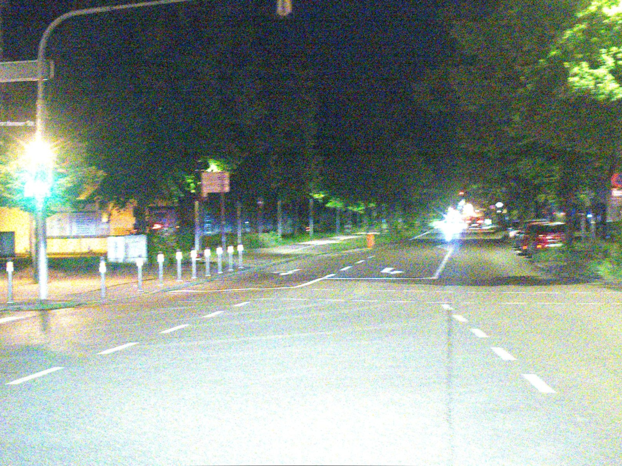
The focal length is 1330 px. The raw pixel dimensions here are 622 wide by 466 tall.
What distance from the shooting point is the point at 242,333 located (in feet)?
61.2

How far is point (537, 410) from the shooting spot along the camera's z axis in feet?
36.3

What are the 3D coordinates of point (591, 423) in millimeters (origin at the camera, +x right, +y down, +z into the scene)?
(2171, 1468, 10356)

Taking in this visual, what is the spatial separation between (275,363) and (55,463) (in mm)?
6432

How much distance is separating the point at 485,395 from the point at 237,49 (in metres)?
43.2

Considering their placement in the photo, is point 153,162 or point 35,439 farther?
point 153,162

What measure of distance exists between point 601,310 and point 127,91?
31251 mm

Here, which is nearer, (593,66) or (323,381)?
(323,381)

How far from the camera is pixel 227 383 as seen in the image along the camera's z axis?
12.8 meters

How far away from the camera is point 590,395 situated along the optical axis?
483 inches

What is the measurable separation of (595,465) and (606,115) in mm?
27460

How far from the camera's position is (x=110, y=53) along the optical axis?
54.3 metres

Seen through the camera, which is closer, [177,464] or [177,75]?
[177,464]

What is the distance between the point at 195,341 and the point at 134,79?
1424 inches

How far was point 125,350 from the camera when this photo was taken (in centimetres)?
1619

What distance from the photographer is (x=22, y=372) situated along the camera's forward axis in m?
13.9

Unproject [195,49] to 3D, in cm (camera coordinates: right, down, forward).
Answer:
(-461, -729, 5314)

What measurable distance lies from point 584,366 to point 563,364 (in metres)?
0.24

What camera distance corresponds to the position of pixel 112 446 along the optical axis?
9.15 metres

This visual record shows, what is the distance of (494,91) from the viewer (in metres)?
37.8

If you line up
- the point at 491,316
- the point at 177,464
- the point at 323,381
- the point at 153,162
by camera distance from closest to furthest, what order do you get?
the point at 177,464 < the point at 323,381 < the point at 491,316 < the point at 153,162

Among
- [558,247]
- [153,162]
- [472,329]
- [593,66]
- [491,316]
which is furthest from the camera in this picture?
[558,247]

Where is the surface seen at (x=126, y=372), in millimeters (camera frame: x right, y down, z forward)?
(-1897, 1430, 13719)
